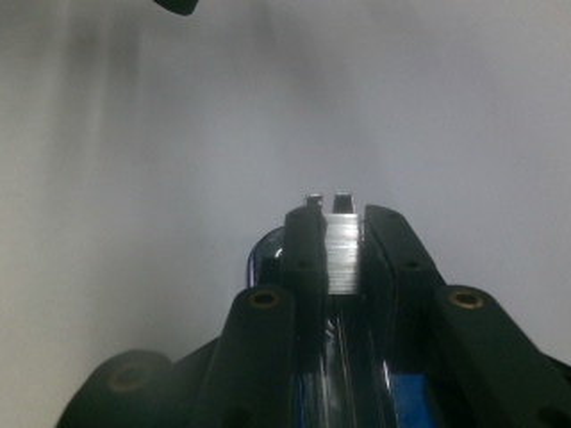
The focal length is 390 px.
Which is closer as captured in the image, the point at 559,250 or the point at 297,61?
the point at 559,250

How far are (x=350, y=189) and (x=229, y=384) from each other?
125 mm

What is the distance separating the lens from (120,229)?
16.2cm

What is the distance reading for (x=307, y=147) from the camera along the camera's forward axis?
7.09 inches

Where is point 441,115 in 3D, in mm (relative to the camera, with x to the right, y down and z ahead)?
(77, -49, 187)

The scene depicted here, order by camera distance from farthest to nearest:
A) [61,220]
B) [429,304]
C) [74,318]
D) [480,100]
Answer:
1. [480,100]
2. [61,220]
3. [74,318]
4. [429,304]

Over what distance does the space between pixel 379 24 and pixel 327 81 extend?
2.39 inches

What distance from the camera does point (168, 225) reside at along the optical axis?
0.530 ft

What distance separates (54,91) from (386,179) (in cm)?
17.5

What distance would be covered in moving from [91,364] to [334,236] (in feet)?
0.321

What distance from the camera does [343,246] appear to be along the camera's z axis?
0.306 feet

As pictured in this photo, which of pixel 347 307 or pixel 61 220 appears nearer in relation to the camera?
pixel 347 307

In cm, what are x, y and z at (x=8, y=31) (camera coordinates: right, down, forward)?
(-16.3, -10.8, 23.6)

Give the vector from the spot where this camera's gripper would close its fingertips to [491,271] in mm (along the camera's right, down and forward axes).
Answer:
(64, 16, 32)

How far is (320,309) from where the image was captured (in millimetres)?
75

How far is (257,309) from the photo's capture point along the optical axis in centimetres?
6.7

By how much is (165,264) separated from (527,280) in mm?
138

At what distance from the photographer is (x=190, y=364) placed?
62 mm

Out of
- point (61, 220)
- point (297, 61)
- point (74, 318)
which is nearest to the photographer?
point (74, 318)

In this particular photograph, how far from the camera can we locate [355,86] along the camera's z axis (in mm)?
200

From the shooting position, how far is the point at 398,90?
0.198 m

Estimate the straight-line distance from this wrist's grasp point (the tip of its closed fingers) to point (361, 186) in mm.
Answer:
61

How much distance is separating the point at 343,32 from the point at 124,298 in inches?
7.24

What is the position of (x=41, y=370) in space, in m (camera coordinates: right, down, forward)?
(-0.082, 0.052, 0.134)

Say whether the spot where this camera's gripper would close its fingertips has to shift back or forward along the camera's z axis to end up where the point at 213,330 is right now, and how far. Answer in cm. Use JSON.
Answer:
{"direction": "forward", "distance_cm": 2.6}

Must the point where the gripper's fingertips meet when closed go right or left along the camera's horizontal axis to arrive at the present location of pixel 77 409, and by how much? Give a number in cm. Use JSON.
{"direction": "left", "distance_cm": 4.2}

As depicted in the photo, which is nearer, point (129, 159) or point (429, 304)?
point (429, 304)
